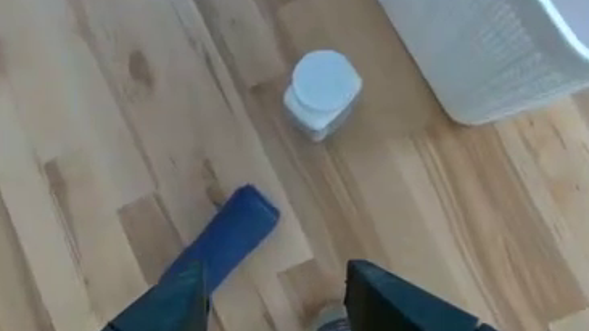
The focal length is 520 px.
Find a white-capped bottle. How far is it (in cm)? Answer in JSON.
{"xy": [324, 90], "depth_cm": 33.3}
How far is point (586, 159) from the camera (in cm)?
38.0
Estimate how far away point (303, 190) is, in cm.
41.2
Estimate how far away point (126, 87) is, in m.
0.441
